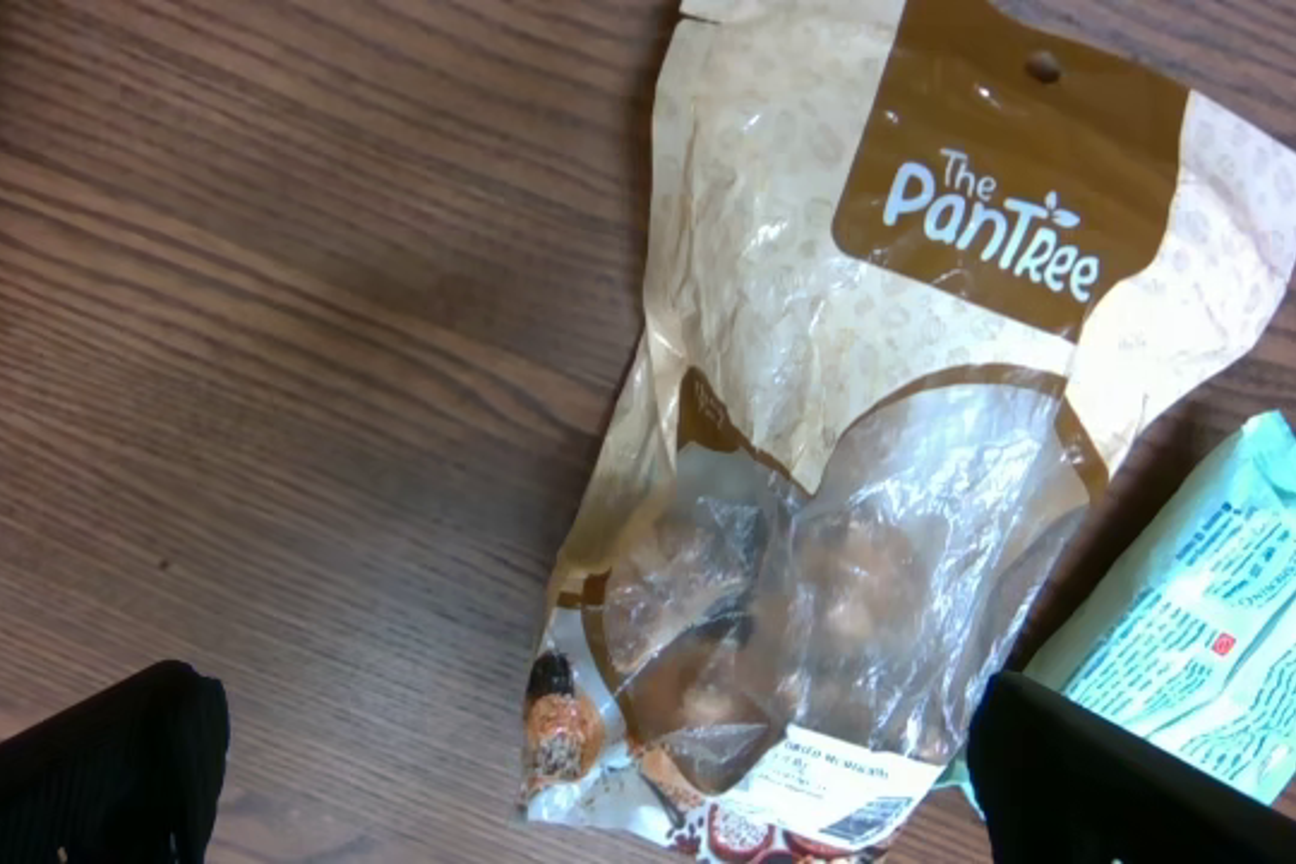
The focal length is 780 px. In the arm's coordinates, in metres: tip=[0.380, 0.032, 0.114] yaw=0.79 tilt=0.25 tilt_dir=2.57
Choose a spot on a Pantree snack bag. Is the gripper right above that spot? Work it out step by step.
Pantree snack bag: at (978, 226)
Spot straight below the gripper: (603, 468)
Offset right in the image ~ 0.077 m
Offset up in the image ~ 0.062 m
Image right, in the arm's axes = (cos(yaw), sin(yaw)) = (cos(0.79), sin(0.79)) = (0.704, 0.710)
Image up, in the arm's axes = (-sin(yaw), cos(yaw)) = (-0.710, 0.704)
Move = offset right * image right + offset up * image up = 0.077 * (0.704, 0.710) + 0.062 * (-0.710, 0.704) = (0.010, 0.098) m
Goal = tip + move = (0.380, 0.032) + (0.010, 0.098) = (0.390, 0.130) m
Distance to move = sqrt(0.010**2 + 0.098**2) = 0.099 m
Lined up (within 0.02 m)? 0.099 >= 0.02, so no
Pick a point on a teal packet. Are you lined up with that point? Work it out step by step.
Teal packet: at (1196, 651)
Spot straight below the gripper: (603, 468)
Offset right in the image ~ 0.145 m
Offset up in the image ~ -0.036 m
Image right, in the arm's axes = (cos(yaw), sin(yaw)) = (cos(0.79), sin(0.79)) = (0.704, 0.710)
Image up, in the arm's axes = (-sin(yaw), cos(yaw)) = (-0.710, 0.704)
Move = offset right * image right + offset up * image up = 0.145 * (0.704, 0.710) + (-0.036) * (-0.710, 0.704) = (0.128, 0.078) m
Goal = tip + move = (0.380, 0.032) + (0.128, 0.078) = (0.508, 0.110) m
Distance to move = sqrt(0.128**2 + 0.078**2) = 0.150 m
Lined up (within 0.02 m)? 0.150 >= 0.02, so no
